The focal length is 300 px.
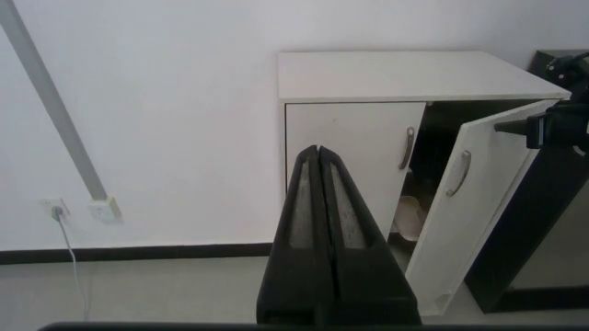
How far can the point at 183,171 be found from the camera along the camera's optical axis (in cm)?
100.2

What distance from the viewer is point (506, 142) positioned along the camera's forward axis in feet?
2.015

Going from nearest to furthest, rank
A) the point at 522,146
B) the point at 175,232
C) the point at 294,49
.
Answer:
the point at 522,146
the point at 294,49
the point at 175,232

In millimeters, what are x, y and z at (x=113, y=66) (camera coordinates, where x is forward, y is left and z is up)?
(789, 480, 275)

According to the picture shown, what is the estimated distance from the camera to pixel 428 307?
1.045m

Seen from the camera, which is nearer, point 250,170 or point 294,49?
point 294,49

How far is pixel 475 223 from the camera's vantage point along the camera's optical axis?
0.764m

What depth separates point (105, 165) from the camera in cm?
97.1

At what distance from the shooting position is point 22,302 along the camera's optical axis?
1117 mm

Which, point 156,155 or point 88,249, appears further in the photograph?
point 88,249

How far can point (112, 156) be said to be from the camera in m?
0.953

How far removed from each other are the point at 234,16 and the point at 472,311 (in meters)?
1.278

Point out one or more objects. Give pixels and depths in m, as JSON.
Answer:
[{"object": "cabinet", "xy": [415, 74], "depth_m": 0.636}, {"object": "beige slipper", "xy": [410, 216], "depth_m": 0.927}]

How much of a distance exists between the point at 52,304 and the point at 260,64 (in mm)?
1170

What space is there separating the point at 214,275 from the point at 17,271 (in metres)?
0.806

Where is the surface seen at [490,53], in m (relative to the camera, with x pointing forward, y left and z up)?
(0.822, -0.540, 0.321)

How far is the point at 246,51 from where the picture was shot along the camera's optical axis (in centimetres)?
78.7

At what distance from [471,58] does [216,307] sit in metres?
1.135
